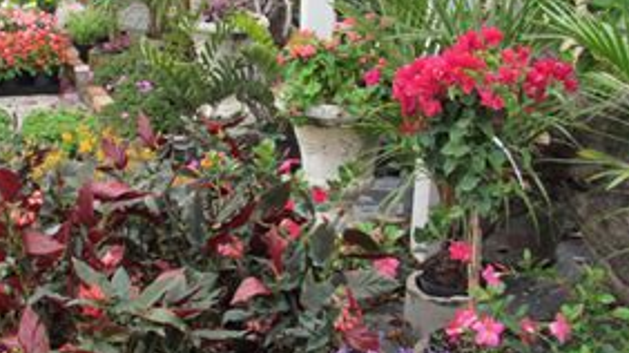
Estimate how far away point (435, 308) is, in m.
3.537
